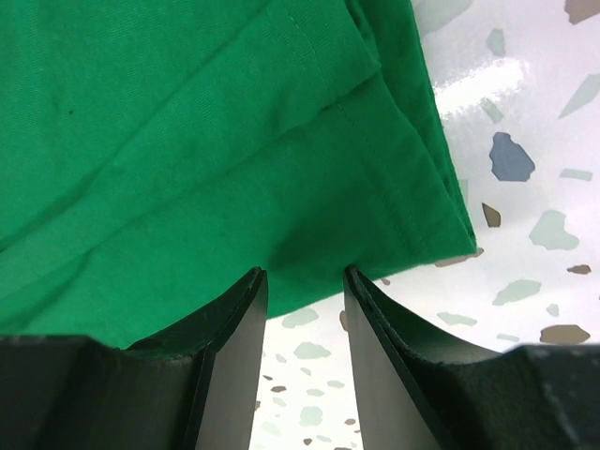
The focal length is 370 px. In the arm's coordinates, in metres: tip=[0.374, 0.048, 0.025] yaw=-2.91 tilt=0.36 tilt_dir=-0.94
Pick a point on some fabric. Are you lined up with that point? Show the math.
Fabric: pixel (192, 142)
Going straight down, the gripper lands at: (307, 260)
Gap right in the picture ≈ -0.040 m
Gap up in the picture ≈ 0.052 m
Picture right, in the arm's axes = (cos(yaw), sin(yaw)) = (cos(-2.91), sin(-2.91)) = (-0.973, -0.230)
Picture up, in the arm's axes = (-sin(yaw), cos(yaw)) = (0.230, -0.973)
Move = gap right × picture right + gap up × picture up = -0.040 × (-0.973, -0.230) + 0.052 × (0.230, -0.973) = (0.051, -0.041) m
Target = tip + move = (0.374, 0.048) + (0.051, -0.041) = (0.425, 0.007) m
Length of the move = √(0.051² + (-0.041)²) = 0.065 m
Lined up (within 0.02 m)? 0.065 ≥ 0.02, so no
